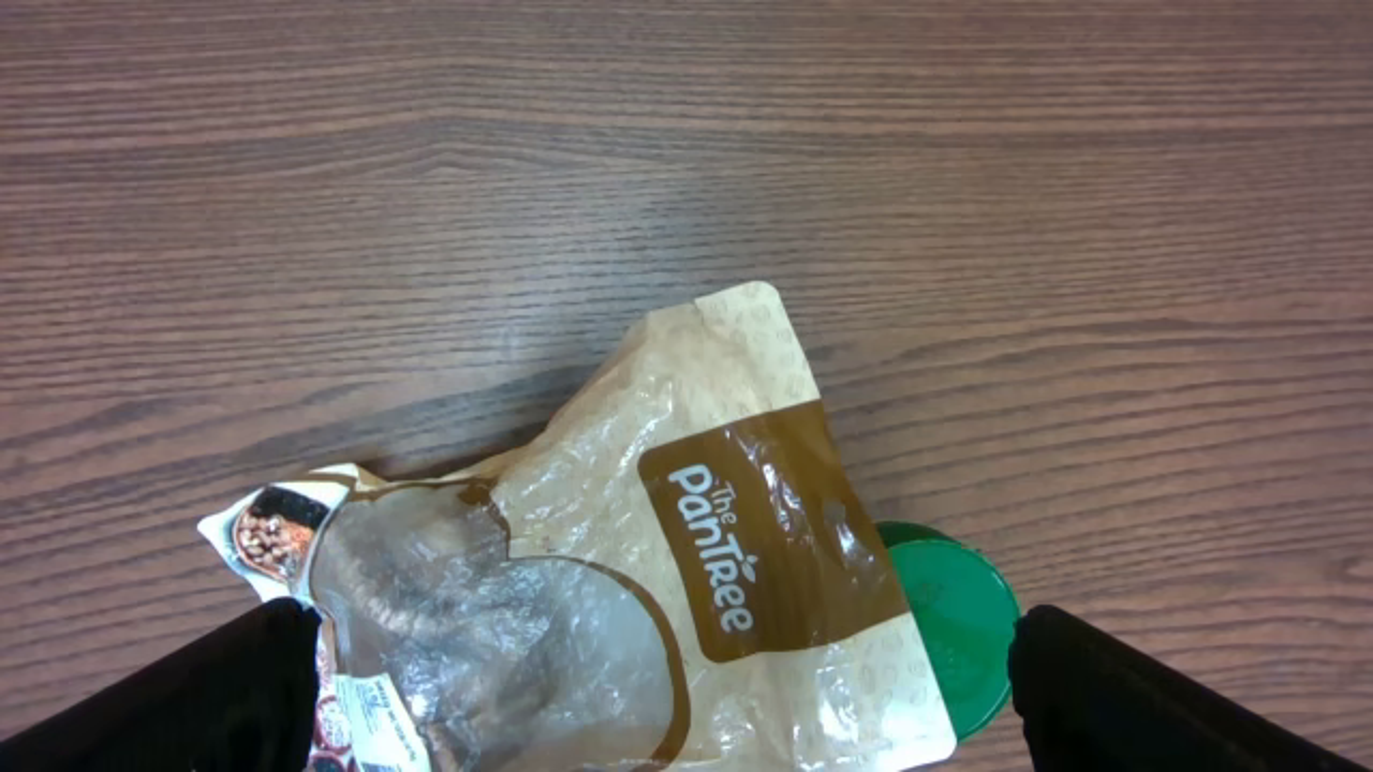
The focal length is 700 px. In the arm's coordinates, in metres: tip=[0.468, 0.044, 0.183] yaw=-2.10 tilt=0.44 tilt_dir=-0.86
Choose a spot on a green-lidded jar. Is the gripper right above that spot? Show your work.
Green-lidded jar: at (960, 597)
Spot straight below the gripper: (622, 492)
Gap right in the image ≈ 0.100 m
Gap up in the image ≈ -0.031 m
Image right, in the arm's axes = (cos(yaw), sin(yaw)) = (cos(-2.10), sin(-2.10)) = (-0.505, -0.863)
Image up, in the arm's axes = (-sin(yaw), cos(yaw)) = (0.863, -0.505)
Move = gap right * image right + gap up * image up = 0.100 * (-0.505, -0.863) + (-0.031) * (0.863, -0.505) = (-0.077, -0.071) m
Target = tip + move = (0.468, 0.044) + (-0.077, -0.071) = (0.391, -0.027) m
Length of the move = sqrt((-0.077)^2 + (-0.071)^2) = 0.105 m
Lined up (within 0.02 m)? 0.105 >= 0.02, so no
